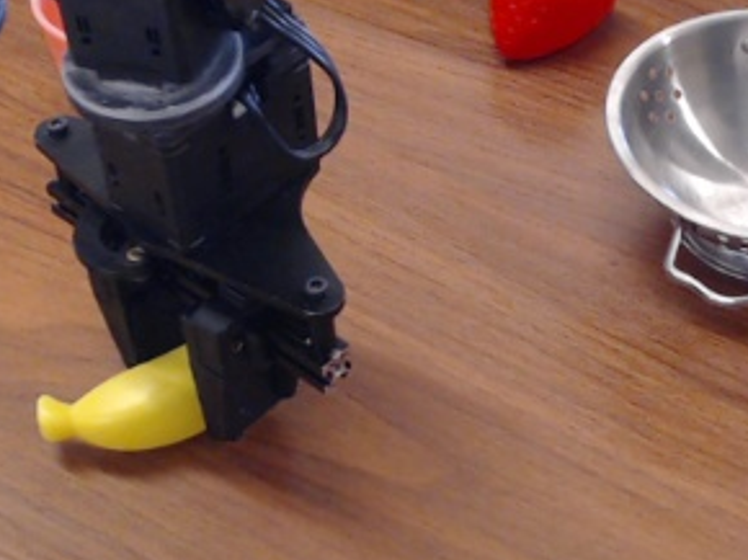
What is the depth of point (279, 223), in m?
0.375
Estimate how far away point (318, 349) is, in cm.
36.9
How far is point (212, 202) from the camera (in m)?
0.366
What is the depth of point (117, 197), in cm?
37.4
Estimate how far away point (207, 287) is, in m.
0.385
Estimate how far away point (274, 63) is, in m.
0.360
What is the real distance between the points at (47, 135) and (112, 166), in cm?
4.2
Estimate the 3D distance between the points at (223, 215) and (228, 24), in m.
0.055
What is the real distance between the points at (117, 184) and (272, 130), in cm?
3.9
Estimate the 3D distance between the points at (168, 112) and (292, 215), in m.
0.052
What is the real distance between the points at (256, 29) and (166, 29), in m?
0.036
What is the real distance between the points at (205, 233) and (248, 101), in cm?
3.4
